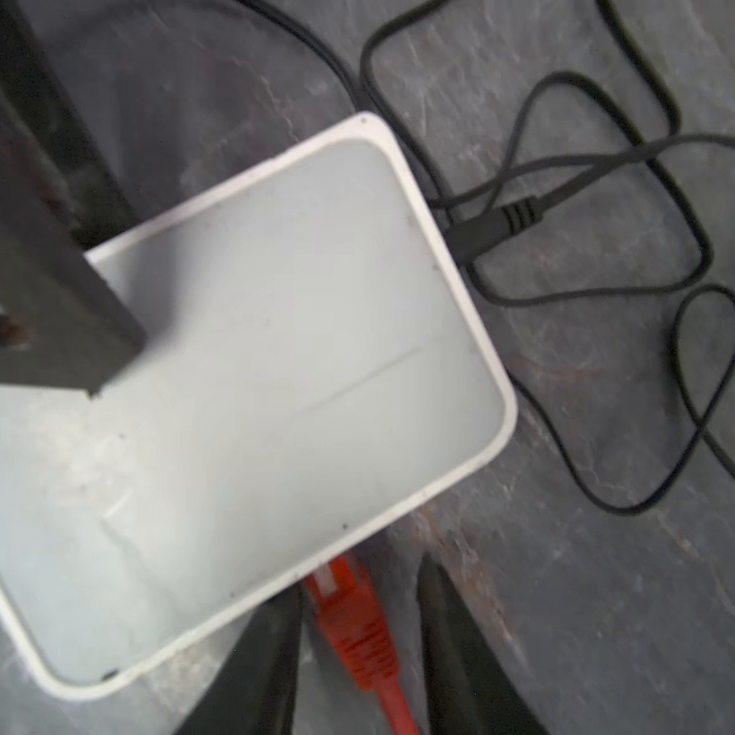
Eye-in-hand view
Camera's view: is leftward or rightward the way to push the red plug at pixel <346, 611> so it ends up touching the white switch at pixel <209, 394>? -> leftward
For someone standing across from the camera and looking straight back at it, is the white switch at pixel <209, 394> to the right or left of the red plug at pixel <346, 611>? -> right
